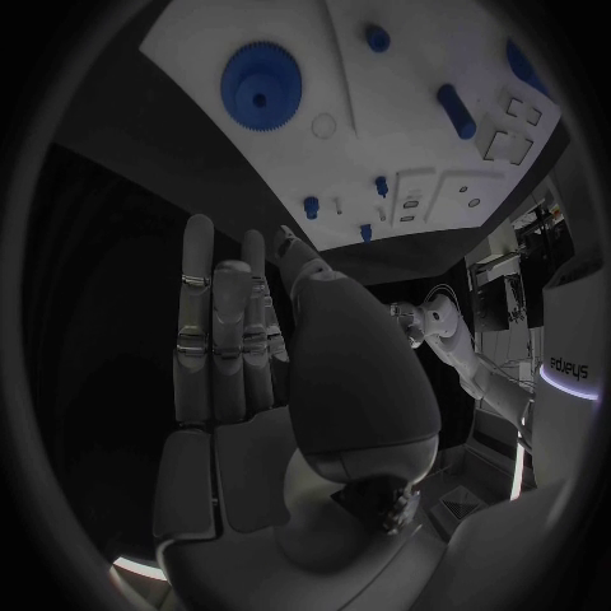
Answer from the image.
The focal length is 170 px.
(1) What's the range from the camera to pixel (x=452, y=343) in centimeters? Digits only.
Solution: 34.9
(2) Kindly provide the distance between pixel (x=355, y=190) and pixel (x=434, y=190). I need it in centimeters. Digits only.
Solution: 12.2
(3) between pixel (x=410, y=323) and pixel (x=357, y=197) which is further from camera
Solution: pixel (x=410, y=323)
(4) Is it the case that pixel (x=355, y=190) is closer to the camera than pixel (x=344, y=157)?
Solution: no
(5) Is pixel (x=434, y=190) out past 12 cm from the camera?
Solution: yes
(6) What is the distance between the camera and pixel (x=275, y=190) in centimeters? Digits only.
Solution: 20.3
